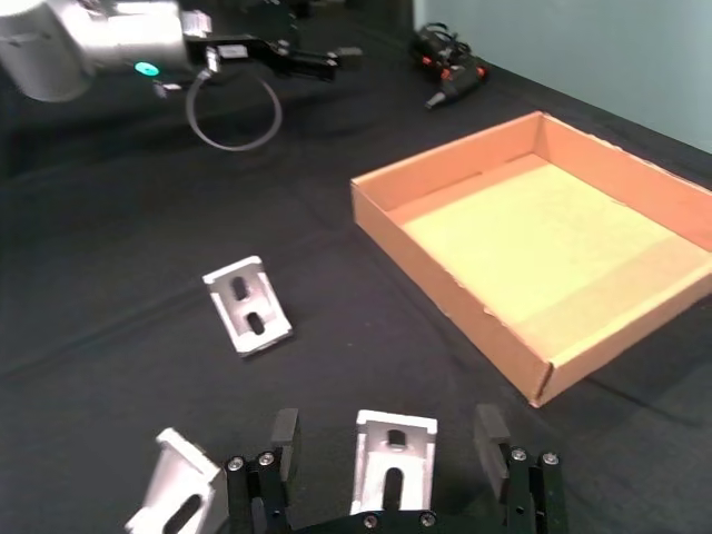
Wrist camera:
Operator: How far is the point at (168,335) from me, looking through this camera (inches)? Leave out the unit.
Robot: 11.4
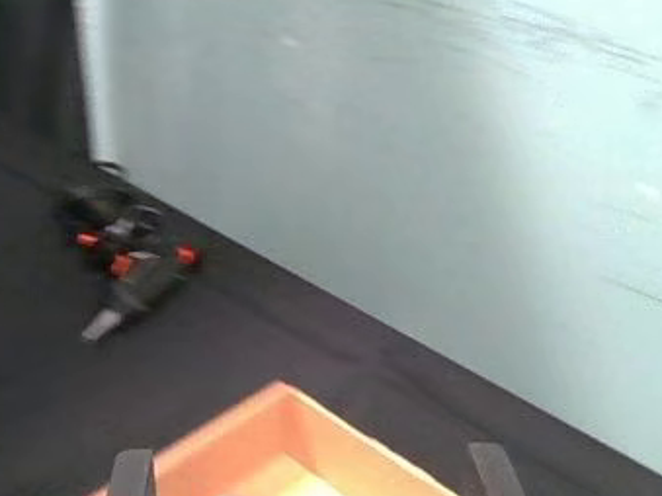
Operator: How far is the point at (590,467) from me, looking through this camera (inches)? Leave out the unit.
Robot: 16.5
